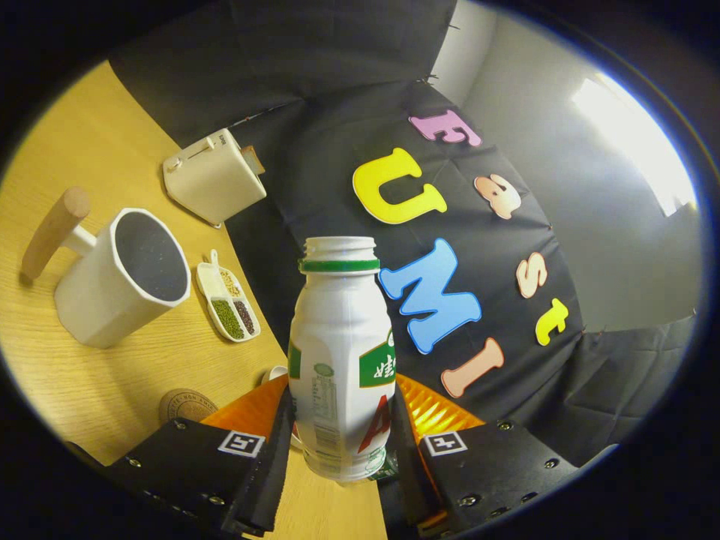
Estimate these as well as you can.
[request] I need to know which is nearer the camera, the round brown cork coaster located at (187,405) or the cream toaster located at (214,178). Answer in a sentence.
[reply] Measured from the camera, the closer of the round brown cork coaster located at (187,405) and the cream toaster located at (214,178) is the round brown cork coaster.
[request] I need to know which is nearer the camera, the spot at pixel (213,403) or the spot at pixel (480,115). Answer in a sentence.
[reply] Measured from the camera, the closer of the spot at pixel (213,403) and the spot at pixel (480,115) is the spot at pixel (213,403).
[request] I need to know which is nearer the camera, the spot at pixel (448,289) or the spot at pixel (205,328). Answer in a sentence.
[reply] Measured from the camera, the closer of the spot at pixel (448,289) and the spot at pixel (205,328) is the spot at pixel (205,328).
[request] Where along the depth axis is the spot at pixel (235,113), counting from the camera? Round it. Answer in a sentence.
[reply] The distance between the lens and the spot at pixel (235,113) is 24 inches.
[request] How far back from the lens is the spot at pixel (375,187)? Round it. Answer in a sentence.
[reply] From the viewpoint of this photo, the spot at pixel (375,187) is 29 inches away.
[request] camera to the spot at pixel (345,142) distance pls
Round it. Answer in a sentence.
[reply] Along the camera's viewing axis, the spot at pixel (345,142) is 29 inches out.
